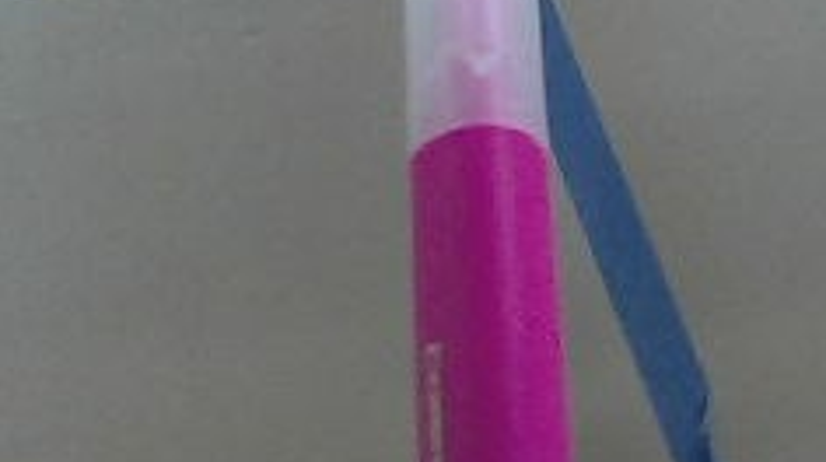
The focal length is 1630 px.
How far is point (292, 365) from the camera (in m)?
0.249
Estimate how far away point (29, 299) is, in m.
0.250
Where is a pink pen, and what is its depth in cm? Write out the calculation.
Position in the image: (488, 404)
Opposite edges: (418, 400), (572, 391)
Size in the image = √((572 − 418)² + (400 − 391)²) = 154 px
Actual size ≈ 1.5 cm
Depth = focal length × actual size / size in the image = 1630 × 1.5 / 154 = 15.9 cm
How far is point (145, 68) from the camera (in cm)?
26.8
